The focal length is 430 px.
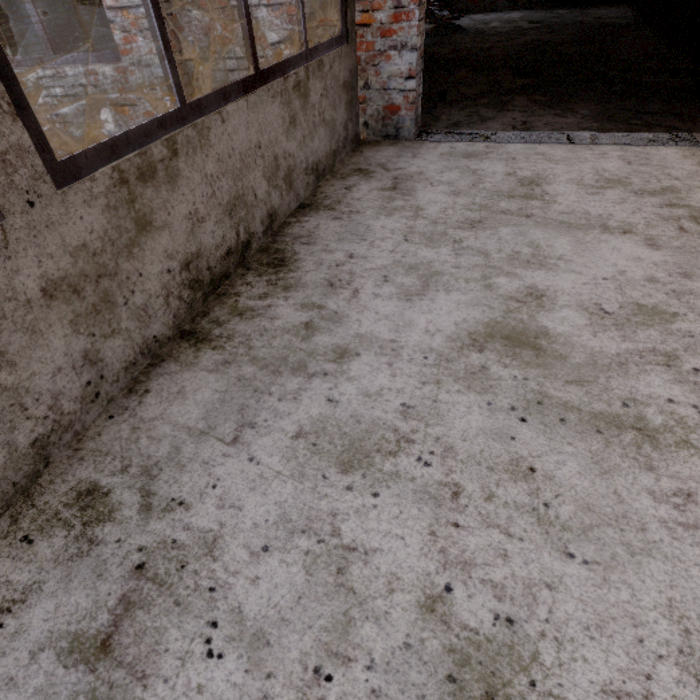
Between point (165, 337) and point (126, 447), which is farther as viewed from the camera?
point (165, 337)

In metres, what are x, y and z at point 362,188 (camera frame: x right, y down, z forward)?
(0.09, -1.23, 3.24)

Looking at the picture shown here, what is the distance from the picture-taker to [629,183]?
9.81 feet

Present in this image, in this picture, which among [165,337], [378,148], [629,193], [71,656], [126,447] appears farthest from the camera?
[378,148]

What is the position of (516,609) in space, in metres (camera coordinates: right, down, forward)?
(0.43, 0.67, 1.15)

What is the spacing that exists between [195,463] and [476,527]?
960mm

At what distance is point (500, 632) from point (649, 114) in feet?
15.4

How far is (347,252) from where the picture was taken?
2.54 m

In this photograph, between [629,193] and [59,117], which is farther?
[59,117]

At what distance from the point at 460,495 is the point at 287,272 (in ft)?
5.05

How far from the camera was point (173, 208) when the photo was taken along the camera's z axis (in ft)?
6.22

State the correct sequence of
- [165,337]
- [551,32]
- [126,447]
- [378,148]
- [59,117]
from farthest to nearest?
[551,32], [59,117], [378,148], [165,337], [126,447]

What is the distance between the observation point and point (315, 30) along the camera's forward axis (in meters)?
3.61

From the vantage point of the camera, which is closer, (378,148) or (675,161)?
(675,161)

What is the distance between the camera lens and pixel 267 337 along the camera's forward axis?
79.1 inches

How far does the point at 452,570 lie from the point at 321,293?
4.74 ft

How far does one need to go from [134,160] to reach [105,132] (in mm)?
4345

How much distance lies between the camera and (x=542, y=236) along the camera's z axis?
2536 millimetres

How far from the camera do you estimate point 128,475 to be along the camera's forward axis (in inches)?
58.7

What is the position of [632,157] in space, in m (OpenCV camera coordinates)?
(2.11, -1.45, 3.32)

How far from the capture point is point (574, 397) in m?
1.65

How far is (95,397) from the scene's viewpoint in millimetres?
1676

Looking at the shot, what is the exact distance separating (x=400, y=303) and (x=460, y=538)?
1160mm
